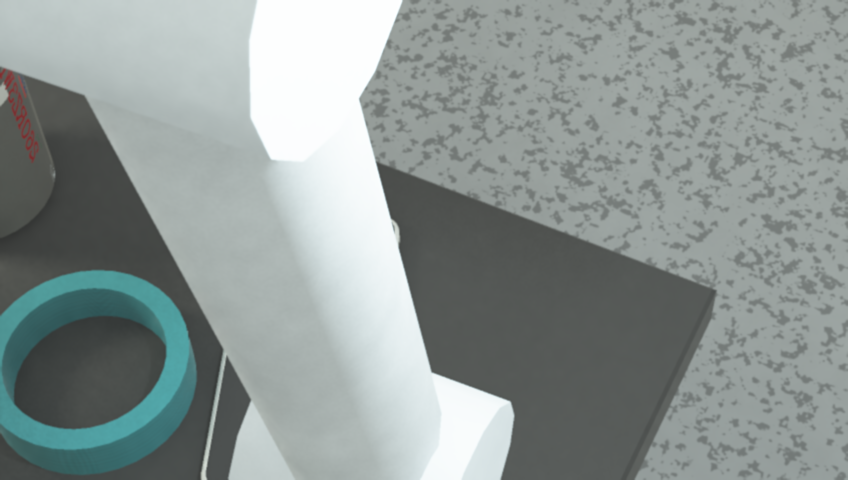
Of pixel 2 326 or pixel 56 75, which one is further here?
pixel 2 326

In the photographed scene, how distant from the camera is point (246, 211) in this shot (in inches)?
13.24

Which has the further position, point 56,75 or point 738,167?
point 738,167

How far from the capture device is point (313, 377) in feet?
1.367

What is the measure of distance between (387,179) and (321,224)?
497mm

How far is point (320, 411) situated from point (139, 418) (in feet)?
1.068

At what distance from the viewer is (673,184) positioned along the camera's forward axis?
5.593 feet

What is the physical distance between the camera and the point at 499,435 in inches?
21.47

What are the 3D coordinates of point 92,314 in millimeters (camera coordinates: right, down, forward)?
(-160, 36, 805)

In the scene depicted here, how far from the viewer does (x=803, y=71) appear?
5.864 ft

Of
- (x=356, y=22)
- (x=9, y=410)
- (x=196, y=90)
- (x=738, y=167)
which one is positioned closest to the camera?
(x=196, y=90)

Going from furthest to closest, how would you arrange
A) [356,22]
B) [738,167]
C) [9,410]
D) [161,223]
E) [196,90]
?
[738,167] > [9,410] > [161,223] > [356,22] > [196,90]

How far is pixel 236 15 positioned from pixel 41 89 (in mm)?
665

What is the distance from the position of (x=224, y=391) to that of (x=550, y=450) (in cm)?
15.3

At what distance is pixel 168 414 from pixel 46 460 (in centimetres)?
5.8

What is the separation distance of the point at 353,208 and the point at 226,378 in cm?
42.5

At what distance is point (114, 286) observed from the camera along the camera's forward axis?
788 mm

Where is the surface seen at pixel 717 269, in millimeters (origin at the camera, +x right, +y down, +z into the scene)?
(290, 29, 1642)

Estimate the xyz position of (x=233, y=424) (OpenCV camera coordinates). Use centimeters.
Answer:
(-8.7, 8.4, 76.0)

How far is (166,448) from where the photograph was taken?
76.3 cm

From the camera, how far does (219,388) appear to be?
772 mm

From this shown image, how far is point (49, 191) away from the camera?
0.841 m
